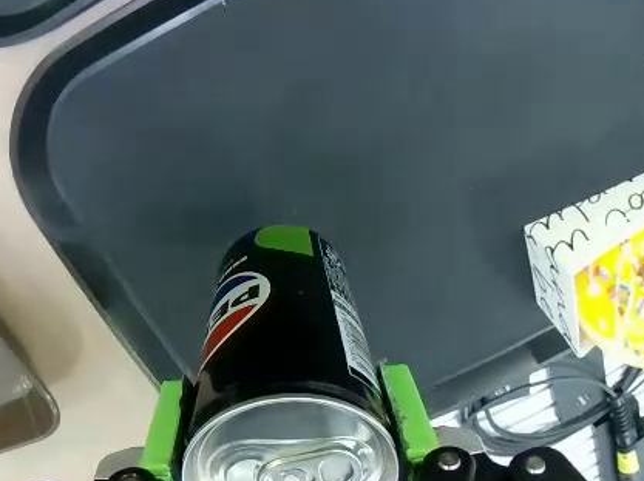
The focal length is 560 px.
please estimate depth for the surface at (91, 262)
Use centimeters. 25 centimeters
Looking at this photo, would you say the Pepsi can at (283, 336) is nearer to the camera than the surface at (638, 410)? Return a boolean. true
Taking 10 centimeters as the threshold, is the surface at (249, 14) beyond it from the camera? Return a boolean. true
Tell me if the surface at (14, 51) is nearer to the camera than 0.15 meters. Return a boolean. false
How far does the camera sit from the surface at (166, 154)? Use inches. 9 inches
